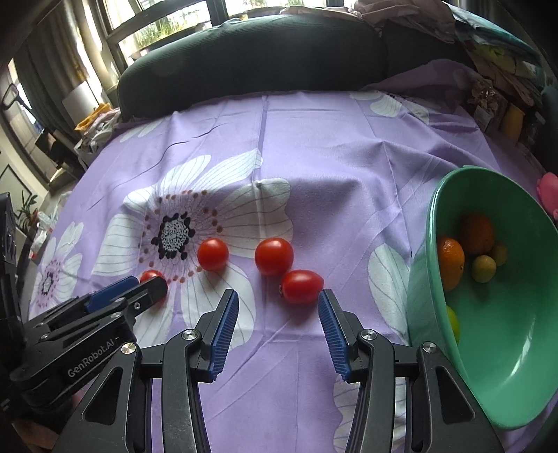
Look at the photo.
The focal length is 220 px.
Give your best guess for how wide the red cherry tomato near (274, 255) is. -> 3.0 centimetres
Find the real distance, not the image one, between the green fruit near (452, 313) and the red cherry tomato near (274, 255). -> 14.2 centimetres
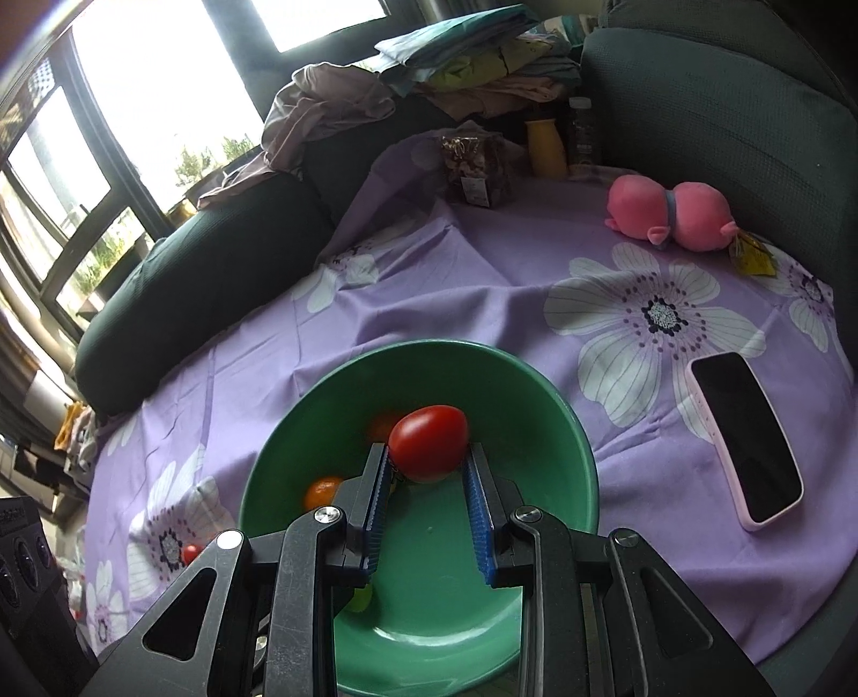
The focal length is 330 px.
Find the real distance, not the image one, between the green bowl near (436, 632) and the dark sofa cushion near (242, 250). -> 59.4 centimetres
